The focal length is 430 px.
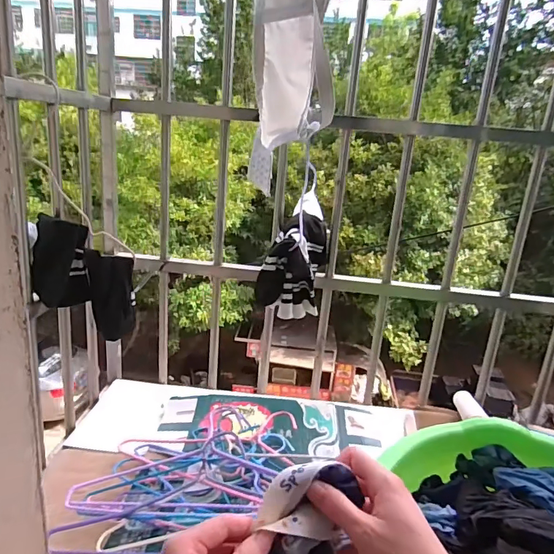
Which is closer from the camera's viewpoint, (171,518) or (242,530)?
(242,530)

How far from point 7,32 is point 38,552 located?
61.7cm

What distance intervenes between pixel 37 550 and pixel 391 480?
1.347 ft

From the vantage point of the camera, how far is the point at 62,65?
2.858 feet

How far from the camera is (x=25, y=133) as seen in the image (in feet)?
3.285

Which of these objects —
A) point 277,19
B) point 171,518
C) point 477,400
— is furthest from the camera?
point 477,400

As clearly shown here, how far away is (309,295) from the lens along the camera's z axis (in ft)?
2.619

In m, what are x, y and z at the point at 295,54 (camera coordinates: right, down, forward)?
(0.022, -0.274, 0.524)

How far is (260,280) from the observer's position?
28.94 inches

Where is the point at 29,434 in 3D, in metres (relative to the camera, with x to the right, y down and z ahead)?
(-0.254, 0.161, 0.442)

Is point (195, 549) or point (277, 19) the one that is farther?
point (277, 19)

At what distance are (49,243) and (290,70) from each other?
0.430 meters

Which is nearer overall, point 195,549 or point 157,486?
point 195,549

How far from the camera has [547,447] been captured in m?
0.599

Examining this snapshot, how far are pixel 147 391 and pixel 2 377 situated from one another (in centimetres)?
57.4

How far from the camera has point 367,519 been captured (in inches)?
12.10

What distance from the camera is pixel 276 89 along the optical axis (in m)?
0.556

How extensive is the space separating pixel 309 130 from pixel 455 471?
495mm

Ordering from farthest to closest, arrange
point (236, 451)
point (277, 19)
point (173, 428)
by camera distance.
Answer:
point (173, 428), point (236, 451), point (277, 19)

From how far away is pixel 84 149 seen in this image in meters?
0.754

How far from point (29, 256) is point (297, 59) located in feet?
1.542

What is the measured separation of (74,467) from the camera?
29.26 inches

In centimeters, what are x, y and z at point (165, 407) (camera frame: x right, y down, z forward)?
(-23.2, 26.8, 89.8)
